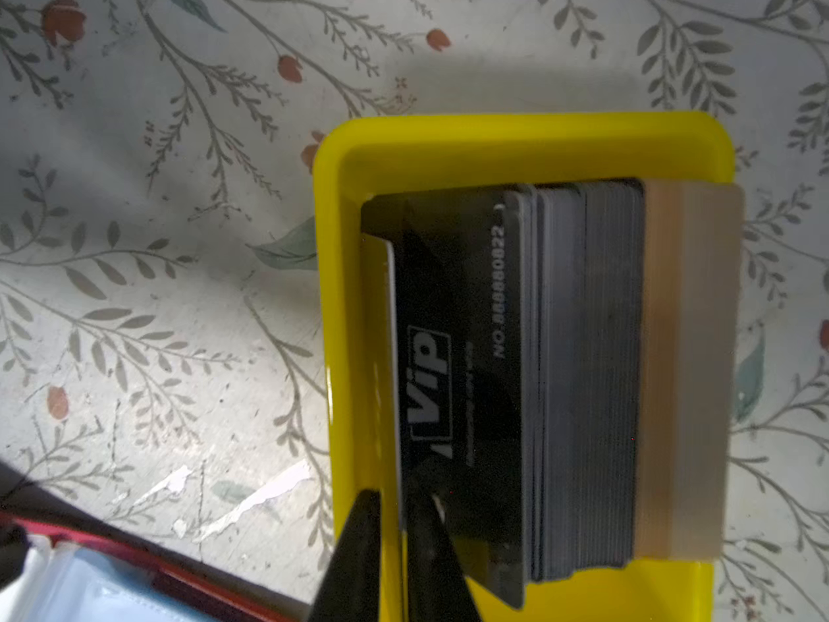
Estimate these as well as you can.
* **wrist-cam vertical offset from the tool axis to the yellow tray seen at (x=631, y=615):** Down 1.9 inches
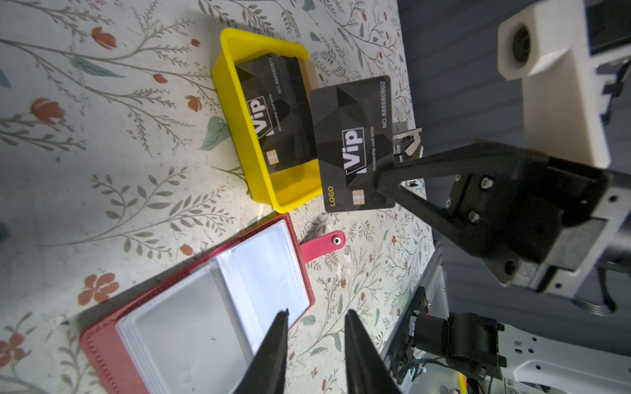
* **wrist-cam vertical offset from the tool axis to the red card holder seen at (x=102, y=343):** Down 1.3 inches
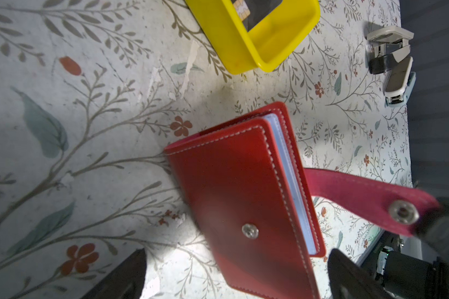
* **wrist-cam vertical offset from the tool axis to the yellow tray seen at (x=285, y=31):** Up 4.2 inches
